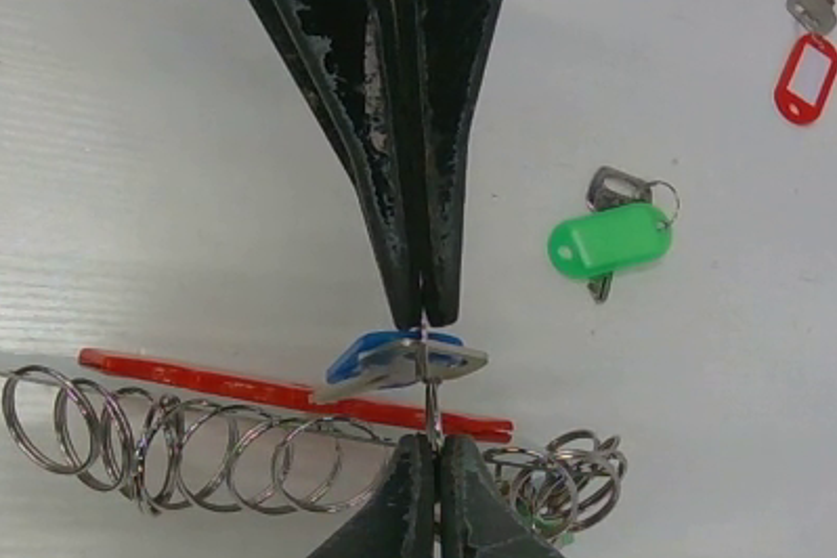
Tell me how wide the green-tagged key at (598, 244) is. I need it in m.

Approx. 0.02 m

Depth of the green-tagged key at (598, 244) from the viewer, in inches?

Approx. 11 in

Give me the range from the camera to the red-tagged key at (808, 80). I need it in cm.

Approx. 35 cm

